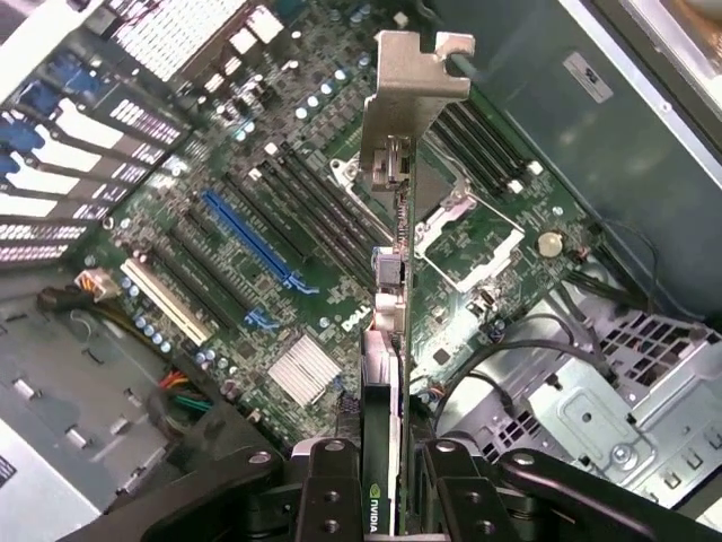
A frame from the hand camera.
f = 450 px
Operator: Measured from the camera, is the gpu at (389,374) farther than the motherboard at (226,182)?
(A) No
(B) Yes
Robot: A
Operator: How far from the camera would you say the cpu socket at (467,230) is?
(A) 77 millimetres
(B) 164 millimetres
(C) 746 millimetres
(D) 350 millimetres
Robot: D
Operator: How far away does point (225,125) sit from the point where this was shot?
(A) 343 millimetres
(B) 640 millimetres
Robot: A
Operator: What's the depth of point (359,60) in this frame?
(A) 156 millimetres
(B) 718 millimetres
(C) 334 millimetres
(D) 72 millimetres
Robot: C
